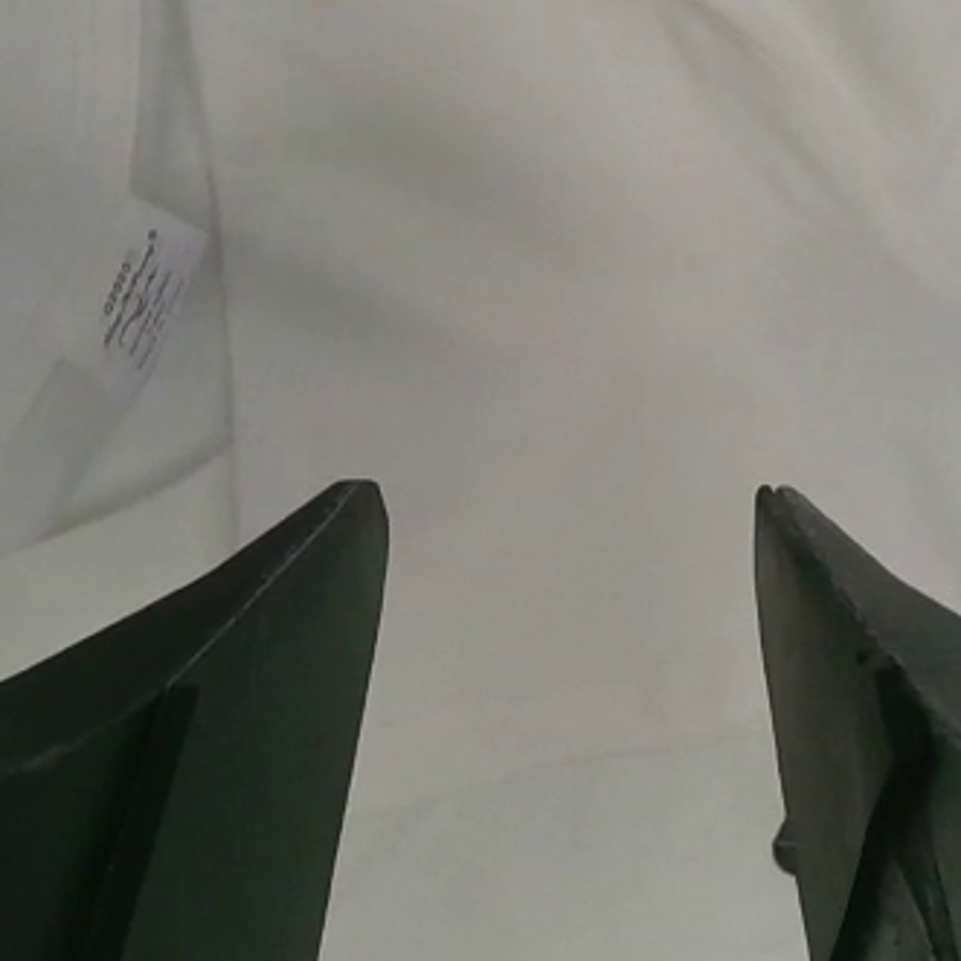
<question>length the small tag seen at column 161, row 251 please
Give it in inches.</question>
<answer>I'd say 1.4 in.</answer>
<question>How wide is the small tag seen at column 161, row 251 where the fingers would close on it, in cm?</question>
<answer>1.2 cm</answer>
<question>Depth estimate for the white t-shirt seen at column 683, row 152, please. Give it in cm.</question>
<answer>Close to 23.0 cm.</answer>
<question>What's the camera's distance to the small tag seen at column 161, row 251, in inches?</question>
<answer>Maybe 7.9 in.</answer>
